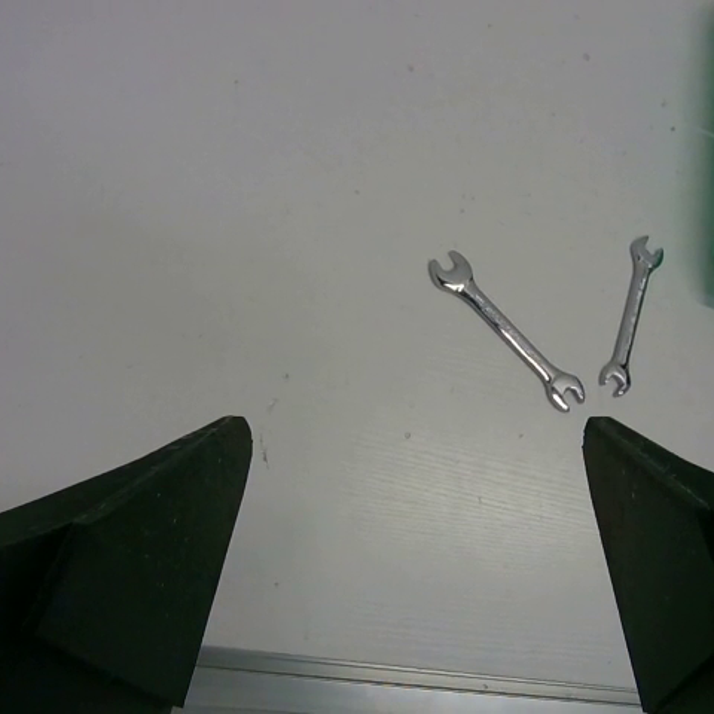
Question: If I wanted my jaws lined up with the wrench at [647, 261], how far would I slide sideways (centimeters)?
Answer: 19 centimeters right.

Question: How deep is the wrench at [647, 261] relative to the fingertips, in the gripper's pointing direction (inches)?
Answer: 12 inches.

